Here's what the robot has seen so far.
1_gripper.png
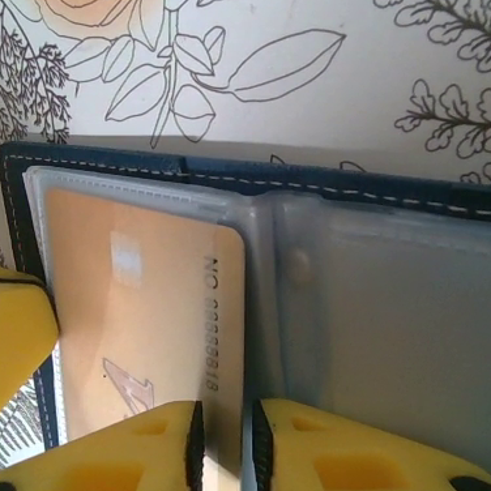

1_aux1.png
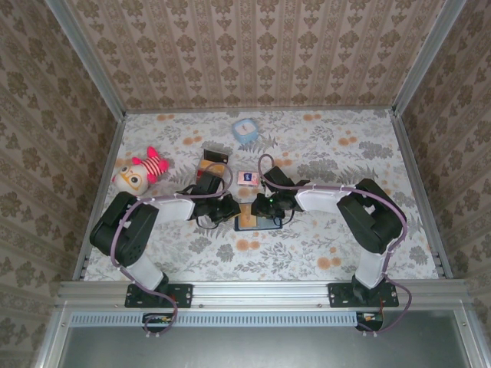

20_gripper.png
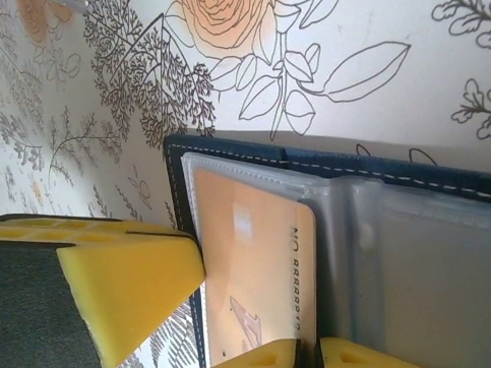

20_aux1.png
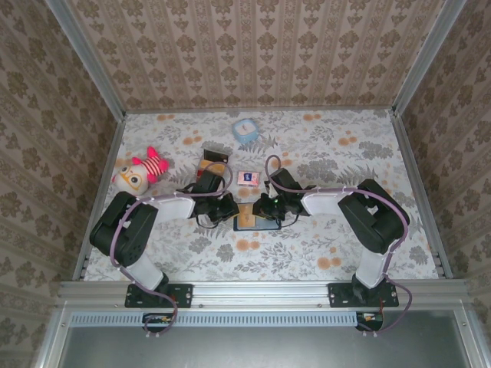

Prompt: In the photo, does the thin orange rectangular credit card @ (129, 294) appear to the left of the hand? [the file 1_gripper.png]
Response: yes

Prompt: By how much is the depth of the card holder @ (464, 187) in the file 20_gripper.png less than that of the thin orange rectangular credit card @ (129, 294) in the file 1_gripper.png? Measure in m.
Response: 0.038

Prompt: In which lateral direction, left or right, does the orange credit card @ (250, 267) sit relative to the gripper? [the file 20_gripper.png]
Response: left

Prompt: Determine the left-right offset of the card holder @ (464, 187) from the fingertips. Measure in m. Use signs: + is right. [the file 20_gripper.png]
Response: +0.026

